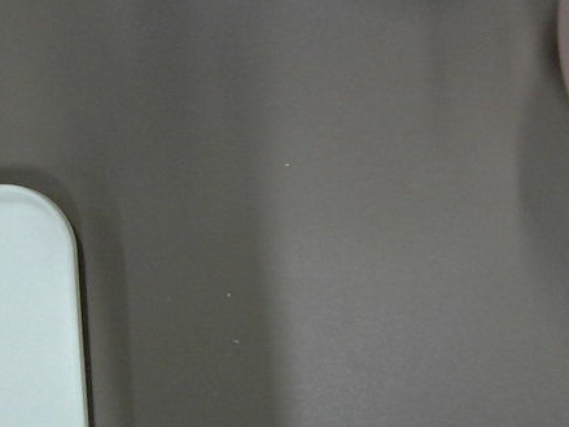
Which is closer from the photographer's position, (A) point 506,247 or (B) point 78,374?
(A) point 506,247

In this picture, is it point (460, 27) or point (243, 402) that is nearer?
point (460, 27)

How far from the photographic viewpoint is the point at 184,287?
32.1cm

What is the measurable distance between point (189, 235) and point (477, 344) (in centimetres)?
15.9

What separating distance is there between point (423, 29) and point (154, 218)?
16.7cm

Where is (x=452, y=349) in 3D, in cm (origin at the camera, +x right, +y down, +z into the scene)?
(8.7, 7.0, 31.3)

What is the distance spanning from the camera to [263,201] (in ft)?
1.017

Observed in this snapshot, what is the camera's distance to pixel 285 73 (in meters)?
0.299

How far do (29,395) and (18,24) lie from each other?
0.200m

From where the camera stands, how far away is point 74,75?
1.014 ft

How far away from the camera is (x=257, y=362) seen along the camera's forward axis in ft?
1.062

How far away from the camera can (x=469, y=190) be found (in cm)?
29.9

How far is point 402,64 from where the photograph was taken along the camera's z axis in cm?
29.3

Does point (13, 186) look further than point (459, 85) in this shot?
Yes

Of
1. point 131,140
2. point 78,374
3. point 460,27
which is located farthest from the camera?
point 78,374

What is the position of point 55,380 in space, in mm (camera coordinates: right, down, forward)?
(-125, 91, 336)

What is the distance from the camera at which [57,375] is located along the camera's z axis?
33.5 centimetres

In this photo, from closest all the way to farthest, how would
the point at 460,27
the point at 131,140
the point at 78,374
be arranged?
the point at 460,27
the point at 131,140
the point at 78,374

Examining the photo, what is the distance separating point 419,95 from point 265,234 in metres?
0.105

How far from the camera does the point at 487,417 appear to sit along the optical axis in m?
0.316

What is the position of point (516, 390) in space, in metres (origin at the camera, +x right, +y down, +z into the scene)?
(0.120, 0.091, 0.313)

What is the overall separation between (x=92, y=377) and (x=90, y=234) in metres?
0.079

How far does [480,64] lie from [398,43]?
0.041 meters
